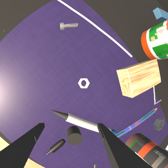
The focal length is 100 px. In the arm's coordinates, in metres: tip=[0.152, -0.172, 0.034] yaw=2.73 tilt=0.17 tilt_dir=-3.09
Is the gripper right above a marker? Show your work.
Marker: at (79, 121)
Spot straight below the gripper: (69, 120)
Gap right in the picture ≈ 0.013 m
Gap up in the picture ≈ 0.002 m
Picture right, in the arm's axes = (cos(yaw), sin(yaw)) = (cos(2.73), sin(2.73)) = (-0.916, 0.400)
Picture up, in the arm's axes = (-sin(yaw), cos(yaw)) = (-0.400, -0.916)
Move = gap right × picture right + gap up × picture up = 0.013 × (-0.916, 0.400) + 0.002 × (-0.400, -0.916) = (-0.013, 0.003) m
New position = tip + move = (0.152, -0.172) + (-0.013, 0.003) = (0.139, -0.169) m
Distance to move = √((-0.013)² + 0.003²) = 0.013 m
Lined up (within 0.02 m)? 0.013 < 0.02, so yes
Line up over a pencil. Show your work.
Pencil: at (135, 123)
Spot straight below the gripper: (69, 120)
Gap right in the picture ≈ 0.114 m
Gap up in the picture ≈ -0.019 m
Picture right, in the arm's axes = (cos(yaw), sin(yaw)) = (cos(2.73), sin(2.73)) = (-0.916, 0.400)
Picture up, in the arm's axes = (-sin(yaw), cos(yaw)) = (-0.400, -0.916)
Move = gap right × picture right + gap up × picture up = 0.114 × (-0.916, 0.400) + (-0.019) × (-0.400, -0.916) = (-0.097, 0.063) m
New position = tip + move = (0.152, -0.172) + (-0.097, 0.063) = (0.055, -0.109) m
Distance to move = √((-0.097)² + 0.063²) = 0.116 m
Lined up to begin with (within 0.02 m)? 0.116 ≥ 0.02, so no
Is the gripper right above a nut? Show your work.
Nut: at (86, 83)
Spot straight below the gripper: (69, 120)
Gap right in the picture ≈ 0.025 m
Gap up in the picture ≈ 0.053 m
Picture right, in the arm's axes = (cos(yaw), sin(yaw)) = (cos(2.73), sin(2.73)) = (-0.916, 0.400)
Picture up, in the arm's axes = (-sin(yaw), cos(yaw)) = (-0.400, -0.916)
Move = gap right × picture right + gap up × picture up = 0.025 × (-0.916, 0.400) + 0.053 × (-0.400, -0.916) = (-0.044, -0.039) m
New position = tip + move = (0.152, -0.172) + (-0.044, -0.039) = (0.108, -0.211) m
Distance to move = √((-0.044)² + (-0.039)²) = 0.059 m
Lined up (within 0.02 m)? 0.059 ≥ 0.02, so no
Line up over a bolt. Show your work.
Bolt: at (67, 26)
Spot straight below the gripper: (69, 120)
Gap right in the picture ≈ -0.003 m
Gap up in the picture ≈ 0.134 m
Picture right, in the arm's axes = (cos(yaw), sin(yaw)) = (cos(2.73), sin(2.73)) = (-0.916, 0.400)
Picture up, in the arm's axes = (-sin(yaw), cos(yaw)) = (-0.400, -0.916)
Move = gap right × picture right + gap up × picture up = -0.003 × (-0.916, 0.400) + 0.134 × (-0.400, -0.916) = (-0.051, -0.124) m
New position = tip + move = (0.152, -0.172) + (-0.051, -0.124) = (0.101, -0.296) m
Distance to move = √((-0.051)² + (-0.124)²) = 0.134 m
Lined up to begin with (within 0.02 m)? 0.134 ≥ 0.02, so no
